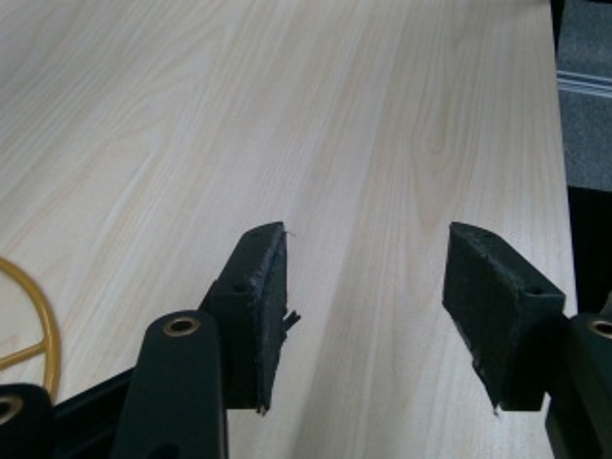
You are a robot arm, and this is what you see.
<question>Ranking the point at column 601, row 75 and the worktop at pixel column 241, row 123 by distance from the camera, which comes out farther?</question>
<answer>The point at column 601, row 75</answer>
<question>From this vantage point, how far off is the point at column 228, row 285?</question>
<answer>0.076 m</answer>
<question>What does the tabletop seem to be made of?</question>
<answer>It seems to be made of pale wood or a wood-look laminate.</answer>
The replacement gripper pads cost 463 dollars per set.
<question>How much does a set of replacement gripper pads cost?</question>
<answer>463 dollars</answer>
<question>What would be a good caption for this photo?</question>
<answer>A black gripper holds its jaws open above a pale wood-grain table.</answer>
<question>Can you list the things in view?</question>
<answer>Black gripper jaws, a pale tabletop, a curved yellow-brown object, grey flooring</answer>
<question>What's the camera depth reading for the point at column 234, row 389?</question>
<answer>0.078 m</answer>
